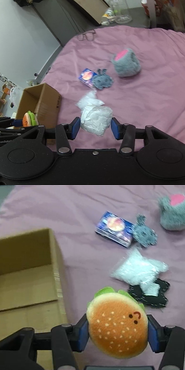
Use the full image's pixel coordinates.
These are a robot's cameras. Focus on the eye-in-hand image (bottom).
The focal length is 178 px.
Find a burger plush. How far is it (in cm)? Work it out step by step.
Pixel: (117, 324)
Opposite edges: (88, 323), (147, 323)
Span in the image = 147 − 88 = 59 px
True span ≈ 4.3 cm
Depth = focal length × true span ÷ span in the image = 178 × 4.3 ÷ 59 = 13.0 cm
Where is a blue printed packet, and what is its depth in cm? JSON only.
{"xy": [114, 229], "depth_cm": 33.7}
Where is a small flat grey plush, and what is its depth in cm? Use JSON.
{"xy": [143, 231], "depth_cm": 33.9}
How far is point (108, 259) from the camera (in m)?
0.32
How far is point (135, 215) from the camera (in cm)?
38.4
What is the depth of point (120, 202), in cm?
39.8
